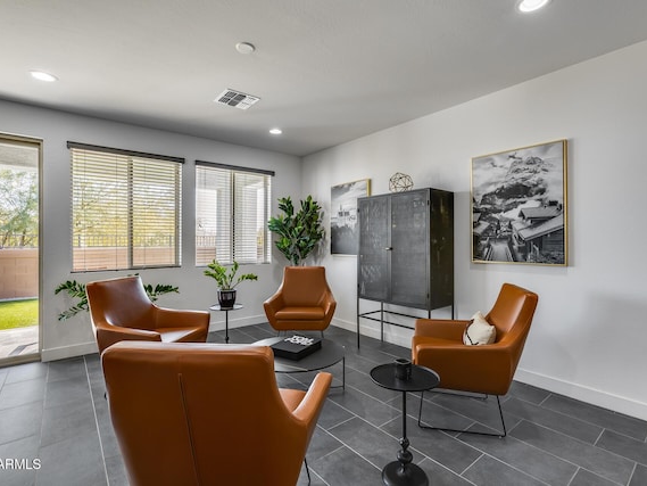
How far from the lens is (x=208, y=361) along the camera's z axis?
1.07 m

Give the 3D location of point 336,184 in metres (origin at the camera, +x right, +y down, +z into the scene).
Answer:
(0.19, -0.89, 5.07)

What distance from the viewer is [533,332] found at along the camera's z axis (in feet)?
9.90

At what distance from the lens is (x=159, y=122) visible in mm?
4105

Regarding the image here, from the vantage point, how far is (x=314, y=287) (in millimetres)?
4371

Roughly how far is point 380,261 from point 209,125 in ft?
9.09

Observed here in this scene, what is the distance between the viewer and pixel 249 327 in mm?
4970

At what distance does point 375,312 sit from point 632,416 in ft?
7.85

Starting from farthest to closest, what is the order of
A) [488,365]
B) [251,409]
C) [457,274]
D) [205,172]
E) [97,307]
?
[205,172] > [457,274] > [97,307] > [488,365] > [251,409]

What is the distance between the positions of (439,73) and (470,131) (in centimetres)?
85

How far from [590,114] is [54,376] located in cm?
539

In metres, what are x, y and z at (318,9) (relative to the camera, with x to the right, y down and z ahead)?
(-0.03, -1.49, 2.11)

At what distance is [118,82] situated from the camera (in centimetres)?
305

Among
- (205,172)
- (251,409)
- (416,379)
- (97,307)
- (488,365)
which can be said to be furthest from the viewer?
(205,172)

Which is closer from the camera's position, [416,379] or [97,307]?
[416,379]

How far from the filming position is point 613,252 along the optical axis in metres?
2.58

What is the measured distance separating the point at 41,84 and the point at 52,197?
46.9 inches

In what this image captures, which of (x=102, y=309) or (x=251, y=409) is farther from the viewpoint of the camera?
(x=102, y=309)

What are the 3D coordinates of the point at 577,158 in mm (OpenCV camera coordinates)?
(2127, -706, 2755)

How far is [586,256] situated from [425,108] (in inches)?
84.4

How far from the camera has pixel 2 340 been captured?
13.1 ft

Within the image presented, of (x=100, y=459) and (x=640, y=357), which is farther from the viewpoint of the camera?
(x=640, y=357)

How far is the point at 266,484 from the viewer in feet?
3.94
